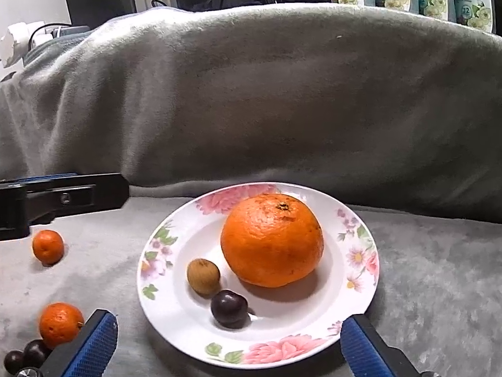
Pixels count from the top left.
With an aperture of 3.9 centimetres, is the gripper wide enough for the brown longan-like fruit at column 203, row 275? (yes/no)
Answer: Yes.
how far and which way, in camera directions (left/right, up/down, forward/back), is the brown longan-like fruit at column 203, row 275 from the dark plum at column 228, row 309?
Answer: Left: 1.8 centimetres, then up: 2.0 centimetres, then forward: 2.0 centimetres.
